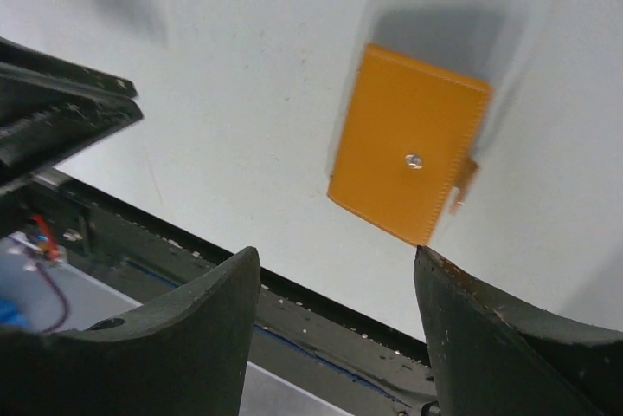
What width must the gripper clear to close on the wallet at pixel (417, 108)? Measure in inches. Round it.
The wallet at pixel (417, 108): about 3in.
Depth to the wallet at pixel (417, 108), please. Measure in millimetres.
Looks like 205mm.
